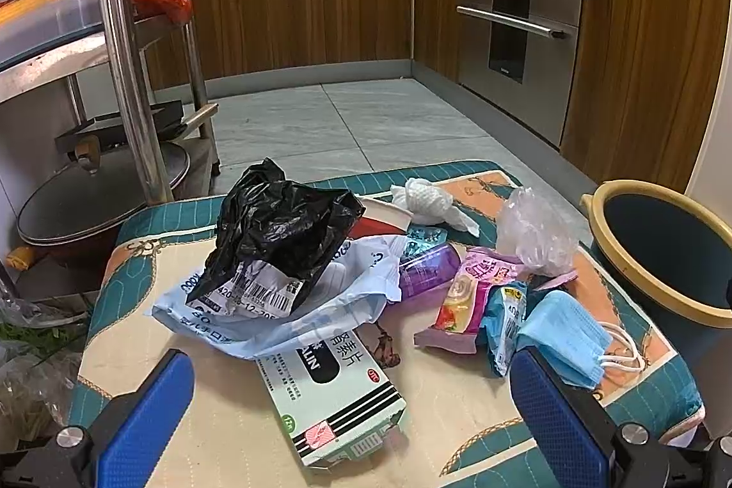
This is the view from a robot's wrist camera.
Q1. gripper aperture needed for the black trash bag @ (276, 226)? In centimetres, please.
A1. Close to 7.8 cm.

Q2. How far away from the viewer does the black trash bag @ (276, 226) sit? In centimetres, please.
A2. Around 25.4 cm.

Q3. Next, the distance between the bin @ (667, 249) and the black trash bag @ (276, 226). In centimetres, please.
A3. Around 54.0 cm.

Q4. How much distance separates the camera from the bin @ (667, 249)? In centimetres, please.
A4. Somewhere near 43.3 cm.

